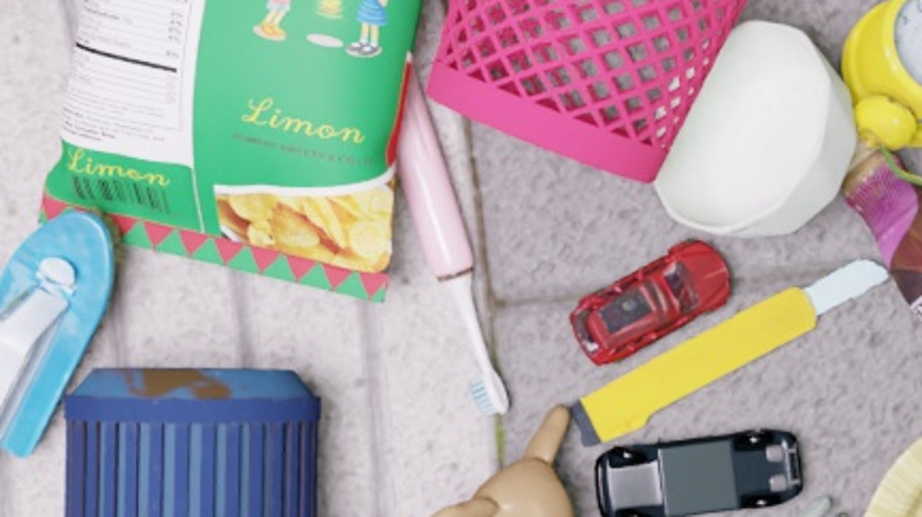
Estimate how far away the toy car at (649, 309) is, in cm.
105.5
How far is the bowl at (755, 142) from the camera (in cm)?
103.2
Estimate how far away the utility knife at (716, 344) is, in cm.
106.4
